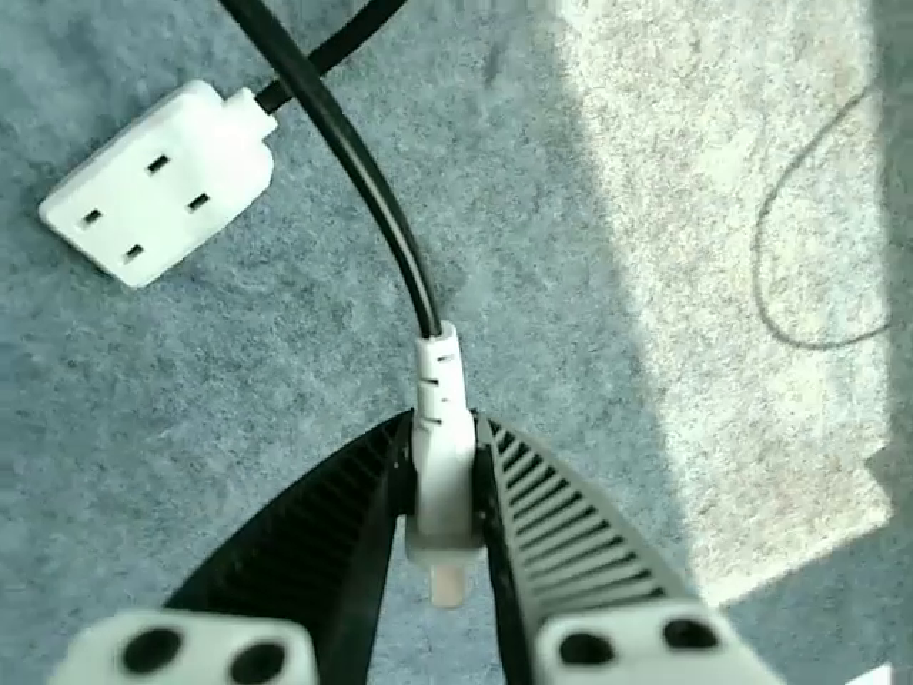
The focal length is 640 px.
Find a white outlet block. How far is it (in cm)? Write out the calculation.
Pixel: (157, 179)
Edges: (83, 252), (261, 107)
Size in pixels = sqrt((261 - 83)^2 + (252 - 107)^2) = 230 px
Physical size: about 5.6 cm
Distance from the camera = focal length * physical size / size in pixels = 640 * 5.6 / 230 = 15.6 cm
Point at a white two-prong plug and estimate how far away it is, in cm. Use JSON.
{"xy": [440, 455], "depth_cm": 11.8}
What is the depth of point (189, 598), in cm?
8.1
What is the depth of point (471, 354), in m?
0.219
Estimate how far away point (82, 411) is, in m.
0.196
